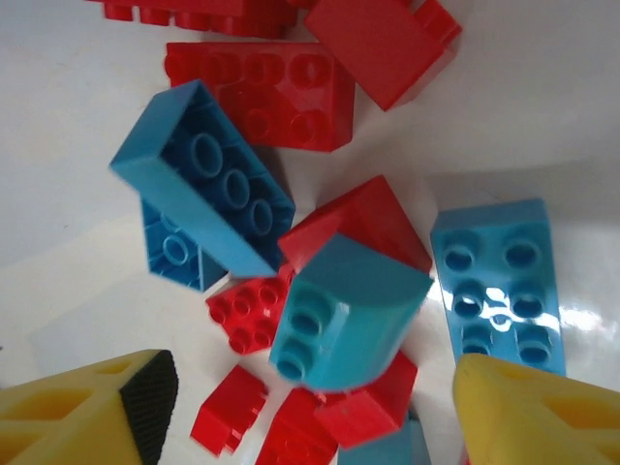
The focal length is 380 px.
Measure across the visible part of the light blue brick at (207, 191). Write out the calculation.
Real span ~ 3.5 cm
Edges: (178, 224), (249, 147)
Span in the image = sqrt((249 - 178)**2 + (224 - 147)**2) = 105 px
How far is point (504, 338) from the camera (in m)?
0.117
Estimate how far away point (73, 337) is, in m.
0.282
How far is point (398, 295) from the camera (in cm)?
9.8
